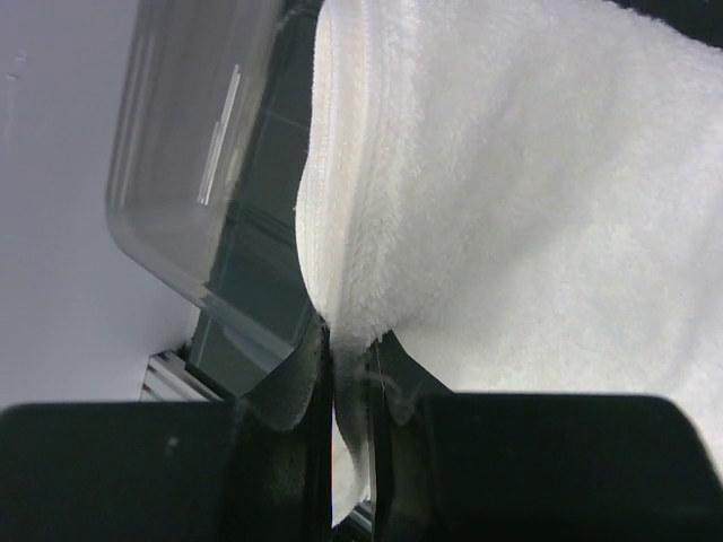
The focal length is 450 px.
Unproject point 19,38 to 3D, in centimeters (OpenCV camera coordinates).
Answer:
(-23.3, -16.0, 29.9)

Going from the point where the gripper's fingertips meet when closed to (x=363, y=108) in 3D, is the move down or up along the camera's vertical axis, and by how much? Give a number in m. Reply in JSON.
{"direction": "up", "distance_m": 0.063}

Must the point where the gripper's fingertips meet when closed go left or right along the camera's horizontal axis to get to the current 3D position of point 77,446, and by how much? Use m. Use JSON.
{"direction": "left", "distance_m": 0.018}

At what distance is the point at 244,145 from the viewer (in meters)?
0.425

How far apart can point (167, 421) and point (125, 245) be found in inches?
17.11

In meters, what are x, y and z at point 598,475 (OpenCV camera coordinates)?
(0.017, 0.014, 0.031)

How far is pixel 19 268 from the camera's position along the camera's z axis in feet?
1.205

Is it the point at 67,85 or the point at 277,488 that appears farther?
the point at 67,85

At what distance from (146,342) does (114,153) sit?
24.0 centimetres

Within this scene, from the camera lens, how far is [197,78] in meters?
0.389

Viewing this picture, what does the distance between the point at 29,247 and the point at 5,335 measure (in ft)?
0.281

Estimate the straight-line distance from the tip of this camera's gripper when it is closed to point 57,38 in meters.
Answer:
0.331

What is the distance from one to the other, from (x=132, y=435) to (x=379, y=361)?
0.246ft

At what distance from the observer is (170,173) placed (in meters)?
0.415

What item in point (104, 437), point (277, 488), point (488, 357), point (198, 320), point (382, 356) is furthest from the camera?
point (198, 320)

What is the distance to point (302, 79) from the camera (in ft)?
1.262

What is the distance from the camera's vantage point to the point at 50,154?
0.347m

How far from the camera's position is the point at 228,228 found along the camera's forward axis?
0.452 meters

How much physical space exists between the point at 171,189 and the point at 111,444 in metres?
0.435

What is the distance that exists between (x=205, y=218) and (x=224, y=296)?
8.4 centimetres

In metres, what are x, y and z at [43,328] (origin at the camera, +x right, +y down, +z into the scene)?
(-0.299, 0.051, 0.411)

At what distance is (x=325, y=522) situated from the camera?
95 millimetres

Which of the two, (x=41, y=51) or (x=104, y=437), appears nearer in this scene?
(x=104, y=437)

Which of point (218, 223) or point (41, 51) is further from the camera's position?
point (218, 223)

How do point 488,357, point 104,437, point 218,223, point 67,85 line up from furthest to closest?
point 218,223 → point 67,85 → point 488,357 → point 104,437

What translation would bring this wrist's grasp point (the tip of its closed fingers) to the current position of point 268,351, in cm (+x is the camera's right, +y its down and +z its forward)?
(-9.3, 6.2, 30.5)

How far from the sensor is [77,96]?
34.4cm
